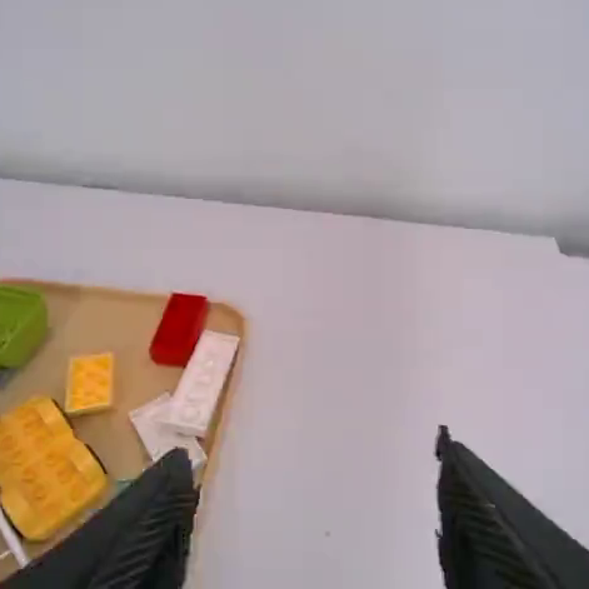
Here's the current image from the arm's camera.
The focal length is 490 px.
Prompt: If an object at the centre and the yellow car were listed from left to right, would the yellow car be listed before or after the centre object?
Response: before

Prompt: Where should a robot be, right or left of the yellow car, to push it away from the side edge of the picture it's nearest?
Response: left

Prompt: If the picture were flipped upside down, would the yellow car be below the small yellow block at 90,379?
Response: no

